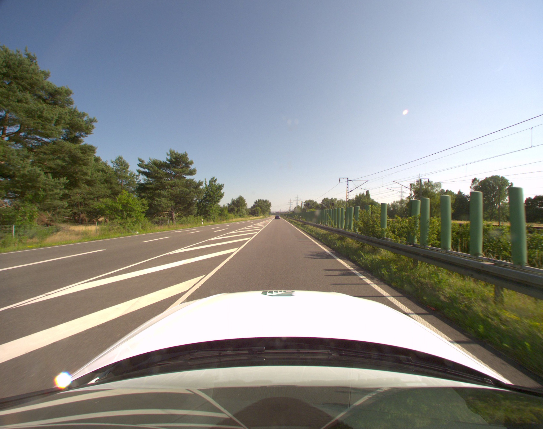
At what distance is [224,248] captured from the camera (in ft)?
30.5

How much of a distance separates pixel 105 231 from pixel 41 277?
1411 centimetres

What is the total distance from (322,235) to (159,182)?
26.7m

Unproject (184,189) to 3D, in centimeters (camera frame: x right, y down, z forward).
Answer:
(-1304, -341, 2901)

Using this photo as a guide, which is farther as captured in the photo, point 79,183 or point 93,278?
point 79,183

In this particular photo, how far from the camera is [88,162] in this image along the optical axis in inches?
843

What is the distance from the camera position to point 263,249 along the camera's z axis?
891 centimetres

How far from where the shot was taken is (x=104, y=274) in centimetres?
535

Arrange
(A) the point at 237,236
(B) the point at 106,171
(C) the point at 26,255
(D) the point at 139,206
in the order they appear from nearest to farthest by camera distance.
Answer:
(C) the point at 26,255, (A) the point at 237,236, (D) the point at 139,206, (B) the point at 106,171

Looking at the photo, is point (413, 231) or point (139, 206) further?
point (139, 206)

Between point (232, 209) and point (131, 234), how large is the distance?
1889 inches

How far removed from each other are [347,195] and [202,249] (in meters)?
32.3

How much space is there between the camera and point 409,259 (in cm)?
578

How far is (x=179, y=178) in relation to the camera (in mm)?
31378

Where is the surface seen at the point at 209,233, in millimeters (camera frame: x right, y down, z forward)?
(-5672, 1723, 17618)

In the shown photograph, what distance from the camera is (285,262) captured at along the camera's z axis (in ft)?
21.2

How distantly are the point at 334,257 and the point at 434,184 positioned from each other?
255 ft

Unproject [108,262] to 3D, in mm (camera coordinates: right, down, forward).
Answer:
(-5601, 1622, 6828)

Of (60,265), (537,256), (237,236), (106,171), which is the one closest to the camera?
(537,256)

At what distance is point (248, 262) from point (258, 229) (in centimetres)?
1492

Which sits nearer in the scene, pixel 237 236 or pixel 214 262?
pixel 214 262

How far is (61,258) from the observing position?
25.1ft

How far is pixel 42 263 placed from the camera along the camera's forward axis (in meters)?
6.91
